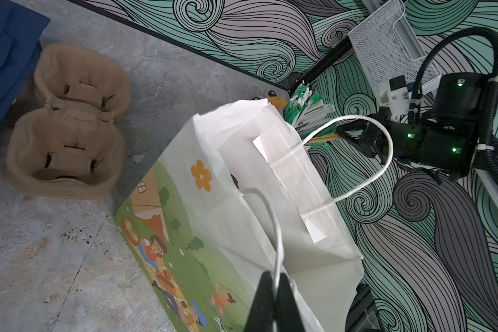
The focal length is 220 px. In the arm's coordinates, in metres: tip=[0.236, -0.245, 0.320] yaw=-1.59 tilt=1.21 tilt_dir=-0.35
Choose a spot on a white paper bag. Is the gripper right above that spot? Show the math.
White paper bag: pixel (200, 226)
Spot straight below the gripper: (114, 313)
Error right in the picture ≈ 0.012 m
Error up in the picture ≈ 0.056 m
Picture right, in the arm's axes = (cos(yaw), sin(yaw)) = (cos(-1.59), sin(-1.59)) = (-0.019, -1.000)
Picture up, in the arm's axes = (-sin(yaw), cos(yaw)) = (1.000, -0.019)
Move = error right × picture right + error up × picture up = 0.012 × (-0.019, -1.000) + 0.056 × (1.000, -0.019) = (0.056, -0.013) m
Goal = tip + move = (0.236, -0.245) + (0.056, -0.013) = (0.292, -0.258) m
Length of the move = √(0.056² + (-0.013)²) = 0.057 m
Lined up (within 0.02 m)? 0.057 ≥ 0.02, so no
